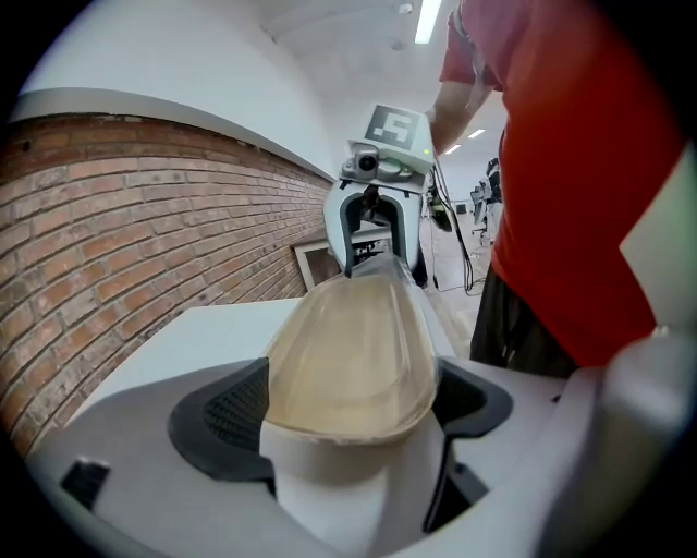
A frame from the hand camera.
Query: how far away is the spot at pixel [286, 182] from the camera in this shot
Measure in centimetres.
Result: 121.3
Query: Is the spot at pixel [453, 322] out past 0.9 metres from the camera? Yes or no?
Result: Yes
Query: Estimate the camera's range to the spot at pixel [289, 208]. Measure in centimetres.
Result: 123.0
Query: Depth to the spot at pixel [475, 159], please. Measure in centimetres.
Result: 279.0
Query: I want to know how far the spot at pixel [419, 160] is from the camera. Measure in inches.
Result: 5.8
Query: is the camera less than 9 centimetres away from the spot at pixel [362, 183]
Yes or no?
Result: No
